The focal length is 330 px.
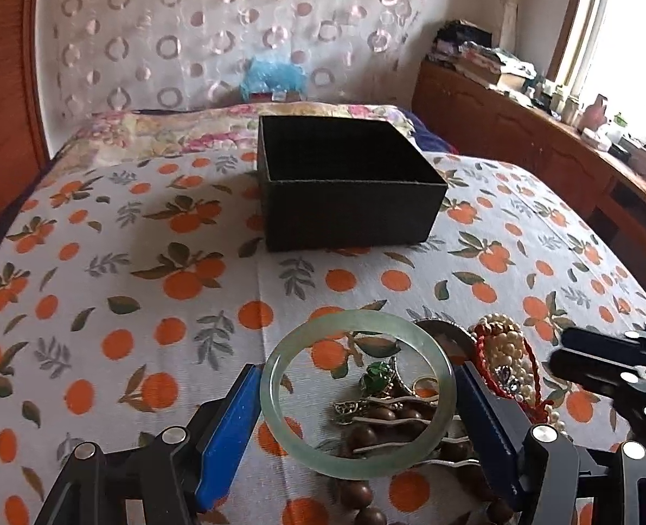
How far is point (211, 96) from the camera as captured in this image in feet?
5.780

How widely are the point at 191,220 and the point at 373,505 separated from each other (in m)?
0.231

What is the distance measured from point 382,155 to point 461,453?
0.887 ft

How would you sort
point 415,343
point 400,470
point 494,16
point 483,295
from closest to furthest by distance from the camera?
point 400,470, point 415,343, point 483,295, point 494,16

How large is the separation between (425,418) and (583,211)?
138.2cm

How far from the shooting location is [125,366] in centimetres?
15.5

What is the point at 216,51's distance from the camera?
1582mm

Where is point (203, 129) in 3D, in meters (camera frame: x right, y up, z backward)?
(-0.445, 0.486, -1.096)

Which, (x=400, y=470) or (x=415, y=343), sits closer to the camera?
(x=400, y=470)

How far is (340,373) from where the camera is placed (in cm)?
17.1

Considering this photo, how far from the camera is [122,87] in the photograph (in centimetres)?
151.3

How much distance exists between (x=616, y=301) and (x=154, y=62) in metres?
2.157

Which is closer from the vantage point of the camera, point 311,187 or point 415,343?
point 415,343

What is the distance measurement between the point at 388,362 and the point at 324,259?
8.8 cm

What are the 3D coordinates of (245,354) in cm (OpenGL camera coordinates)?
(-4.2, -4.9, -17.3)

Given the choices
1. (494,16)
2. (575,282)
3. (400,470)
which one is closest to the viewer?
(400,470)

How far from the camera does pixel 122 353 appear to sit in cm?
16.1

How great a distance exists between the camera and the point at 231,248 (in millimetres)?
232

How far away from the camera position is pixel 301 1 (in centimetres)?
149.9

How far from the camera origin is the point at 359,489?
11.7 cm

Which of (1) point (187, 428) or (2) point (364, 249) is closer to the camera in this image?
(1) point (187, 428)

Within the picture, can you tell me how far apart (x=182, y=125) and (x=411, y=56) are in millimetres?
1579

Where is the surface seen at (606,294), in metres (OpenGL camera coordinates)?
(0.288, -0.028, -0.249)
